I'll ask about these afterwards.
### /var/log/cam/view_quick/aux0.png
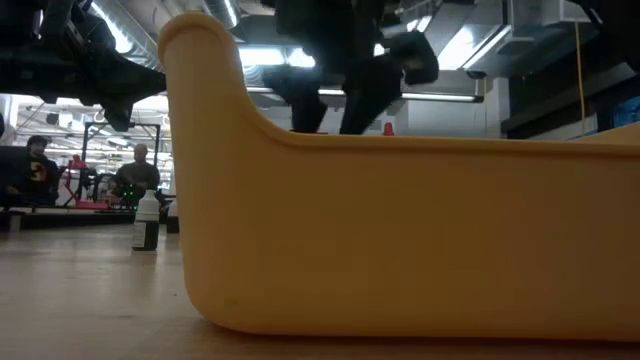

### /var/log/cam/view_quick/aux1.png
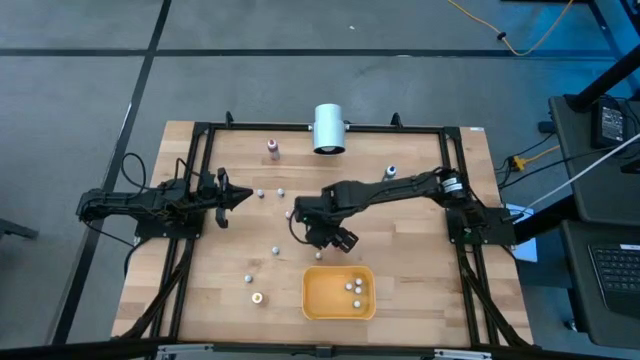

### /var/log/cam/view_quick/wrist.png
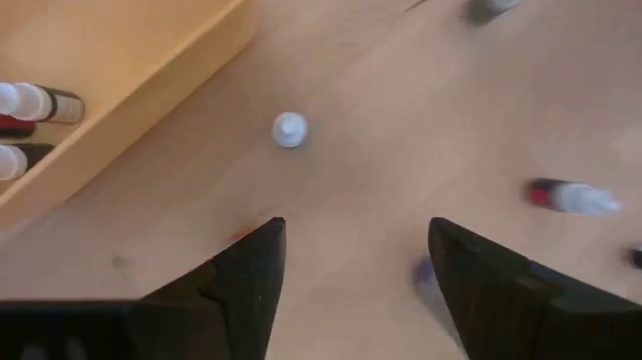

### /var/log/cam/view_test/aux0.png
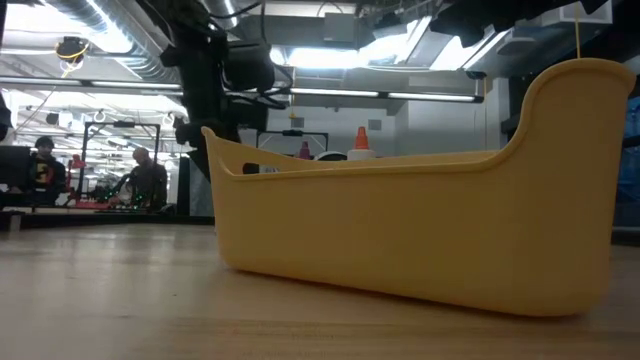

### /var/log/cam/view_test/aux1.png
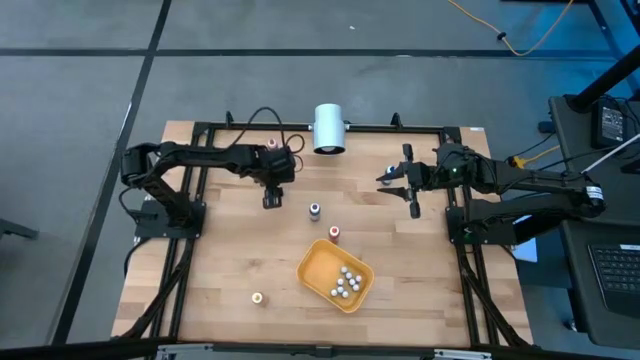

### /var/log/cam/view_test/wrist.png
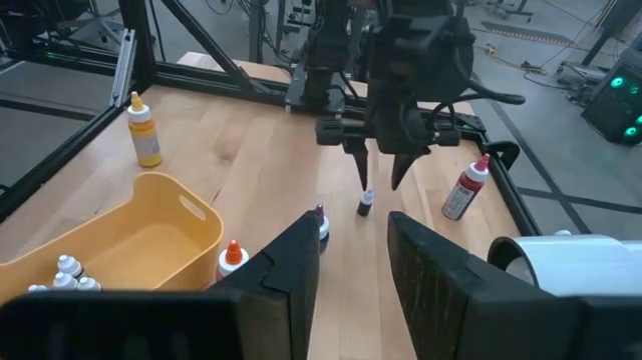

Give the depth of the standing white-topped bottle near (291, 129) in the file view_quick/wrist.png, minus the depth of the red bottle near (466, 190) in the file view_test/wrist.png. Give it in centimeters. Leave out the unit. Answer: -33.1
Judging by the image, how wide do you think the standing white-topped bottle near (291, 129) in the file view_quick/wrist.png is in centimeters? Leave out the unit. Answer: 1.8
